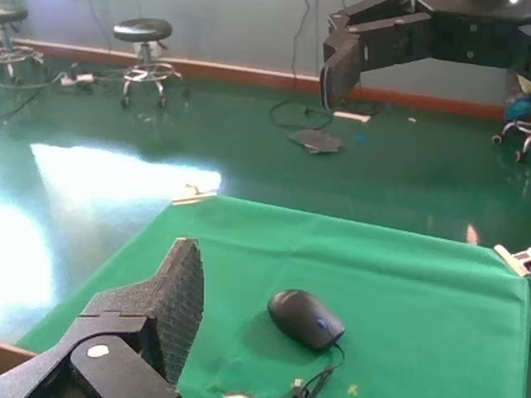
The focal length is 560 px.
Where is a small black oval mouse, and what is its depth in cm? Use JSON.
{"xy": [305, 317], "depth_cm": 69.1}
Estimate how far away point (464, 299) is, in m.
0.78
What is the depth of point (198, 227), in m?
0.91
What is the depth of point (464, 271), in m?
0.83
